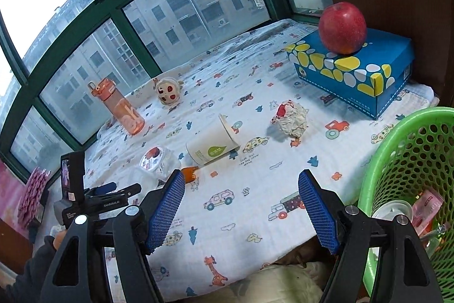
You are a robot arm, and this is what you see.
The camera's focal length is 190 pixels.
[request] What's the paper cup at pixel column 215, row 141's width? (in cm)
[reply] 5.5 cm
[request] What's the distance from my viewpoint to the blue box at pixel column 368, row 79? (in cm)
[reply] 21.7 cm
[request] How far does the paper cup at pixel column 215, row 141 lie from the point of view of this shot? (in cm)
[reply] 32.3 cm
